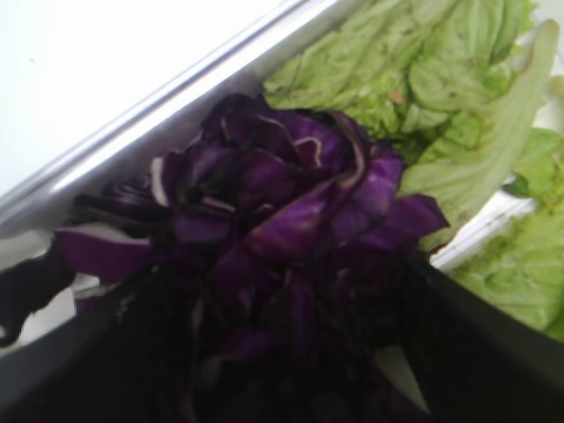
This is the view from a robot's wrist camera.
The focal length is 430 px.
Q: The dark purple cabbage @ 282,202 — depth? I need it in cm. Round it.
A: 12 centimetres.
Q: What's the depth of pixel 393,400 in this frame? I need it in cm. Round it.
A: 13 centimetres.
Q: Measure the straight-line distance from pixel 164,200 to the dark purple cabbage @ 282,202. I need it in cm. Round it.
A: 3 centimetres.
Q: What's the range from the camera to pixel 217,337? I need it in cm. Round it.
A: 12 centimetres.
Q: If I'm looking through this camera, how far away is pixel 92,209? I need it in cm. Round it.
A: 11 centimetres.
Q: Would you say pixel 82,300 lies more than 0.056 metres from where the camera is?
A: Yes.
